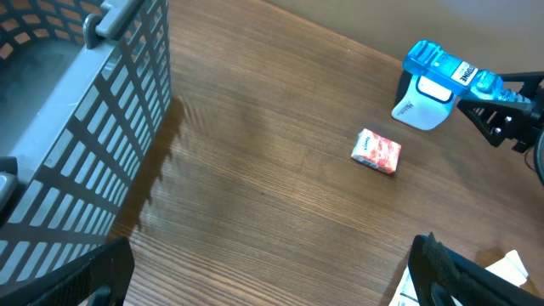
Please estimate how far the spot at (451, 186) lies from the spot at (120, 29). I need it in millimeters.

It's about 560 mm.

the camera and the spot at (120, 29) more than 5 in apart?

yes

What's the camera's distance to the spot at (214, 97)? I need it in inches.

18.8 in or so.

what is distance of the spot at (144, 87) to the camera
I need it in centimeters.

I'd estimate 28.7 cm.

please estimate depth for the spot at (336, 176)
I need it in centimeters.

That's 46.8 cm.

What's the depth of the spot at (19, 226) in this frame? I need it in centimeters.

Maybe 16.3 cm.

